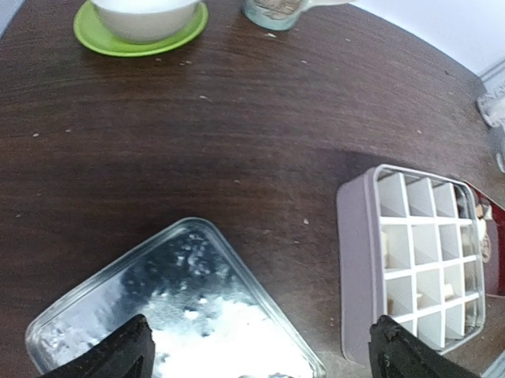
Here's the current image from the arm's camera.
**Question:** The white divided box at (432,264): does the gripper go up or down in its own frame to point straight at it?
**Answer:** down

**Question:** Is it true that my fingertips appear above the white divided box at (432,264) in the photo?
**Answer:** no

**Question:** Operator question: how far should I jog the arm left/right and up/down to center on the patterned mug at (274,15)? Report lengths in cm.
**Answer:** 1 right and 18 up

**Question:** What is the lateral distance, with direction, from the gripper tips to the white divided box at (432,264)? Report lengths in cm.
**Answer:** 16 right

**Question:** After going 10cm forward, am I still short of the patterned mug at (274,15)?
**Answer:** yes

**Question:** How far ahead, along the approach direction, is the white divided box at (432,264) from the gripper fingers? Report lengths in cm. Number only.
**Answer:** 11

